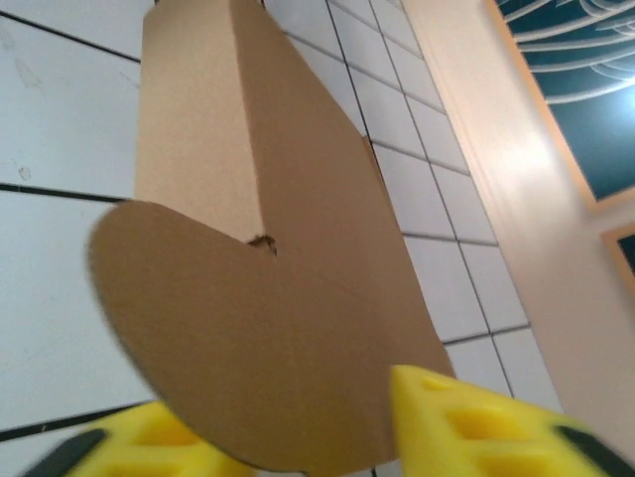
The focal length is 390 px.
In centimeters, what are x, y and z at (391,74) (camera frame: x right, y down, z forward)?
(9.2, -20.8, 48.2)

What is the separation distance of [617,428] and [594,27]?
417mm

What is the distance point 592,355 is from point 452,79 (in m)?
0.383

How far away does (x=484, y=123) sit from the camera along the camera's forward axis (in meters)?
0.504

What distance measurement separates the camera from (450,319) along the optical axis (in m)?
0.349

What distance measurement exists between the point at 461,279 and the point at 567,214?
0.152 meters

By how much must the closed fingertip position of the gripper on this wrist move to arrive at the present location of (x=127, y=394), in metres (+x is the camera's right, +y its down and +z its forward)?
(-0.083, 0.030, 0.073)

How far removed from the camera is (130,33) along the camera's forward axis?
24.5 centimetres

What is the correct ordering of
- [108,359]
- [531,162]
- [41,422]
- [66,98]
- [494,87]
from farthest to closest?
[494,87] → [531,162] → [66,98] → [108,359] → [41,422]

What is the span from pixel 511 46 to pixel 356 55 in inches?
8.09

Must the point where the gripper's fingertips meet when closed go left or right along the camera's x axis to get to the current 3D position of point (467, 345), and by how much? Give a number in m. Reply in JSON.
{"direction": "right", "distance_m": 0.133}

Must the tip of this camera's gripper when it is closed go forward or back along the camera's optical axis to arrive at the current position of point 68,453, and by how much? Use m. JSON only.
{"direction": "back", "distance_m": 0.035}

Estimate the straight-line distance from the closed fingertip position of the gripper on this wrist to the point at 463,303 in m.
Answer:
0.313

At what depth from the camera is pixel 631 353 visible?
378mm

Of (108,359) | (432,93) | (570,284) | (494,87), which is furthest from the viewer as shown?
(432,93)

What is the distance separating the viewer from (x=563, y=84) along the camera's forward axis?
1.440 ft

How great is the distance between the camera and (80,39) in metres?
0.220

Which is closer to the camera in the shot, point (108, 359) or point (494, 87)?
point (108, 359)

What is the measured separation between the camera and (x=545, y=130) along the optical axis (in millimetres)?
450

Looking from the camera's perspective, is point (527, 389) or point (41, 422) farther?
point (527, 389)

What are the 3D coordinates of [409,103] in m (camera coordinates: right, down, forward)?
(0.113, -0.170, 0.479)

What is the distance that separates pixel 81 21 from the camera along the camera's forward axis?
22.5 centimetres

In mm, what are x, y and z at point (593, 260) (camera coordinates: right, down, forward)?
(289, 19, 406)

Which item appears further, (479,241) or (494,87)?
(494,87)

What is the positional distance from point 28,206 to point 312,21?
13.44 inches

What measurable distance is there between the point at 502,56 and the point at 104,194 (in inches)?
19.69

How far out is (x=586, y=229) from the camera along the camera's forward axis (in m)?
0.412
